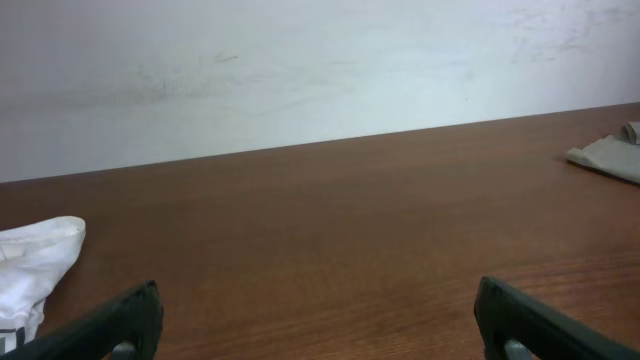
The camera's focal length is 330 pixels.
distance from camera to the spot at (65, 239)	36.1 cm
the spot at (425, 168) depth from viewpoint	51.5 cm
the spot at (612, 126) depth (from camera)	61.5 cm
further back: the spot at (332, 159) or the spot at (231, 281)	the spot at (332, 159)
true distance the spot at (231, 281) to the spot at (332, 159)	29.3 cm
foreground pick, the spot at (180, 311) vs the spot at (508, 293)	the spot at (508, 293)
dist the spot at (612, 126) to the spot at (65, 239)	89.9 cm
